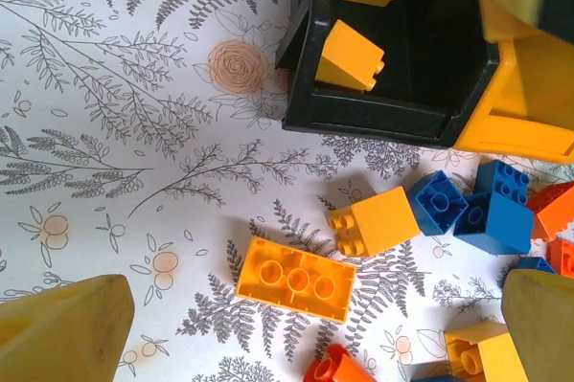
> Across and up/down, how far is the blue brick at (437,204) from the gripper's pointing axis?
right by 85 mm, down by 71 mm
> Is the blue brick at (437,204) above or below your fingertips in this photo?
above
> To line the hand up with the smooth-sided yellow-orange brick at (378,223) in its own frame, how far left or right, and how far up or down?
right by 38 mm, down by 61 mm
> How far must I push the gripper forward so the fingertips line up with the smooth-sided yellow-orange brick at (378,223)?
around 109 mm
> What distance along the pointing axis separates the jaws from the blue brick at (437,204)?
around 145 mm
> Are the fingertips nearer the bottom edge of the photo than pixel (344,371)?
no
